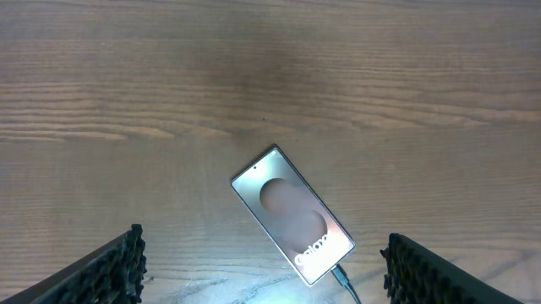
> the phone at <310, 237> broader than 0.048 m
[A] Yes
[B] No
[A]
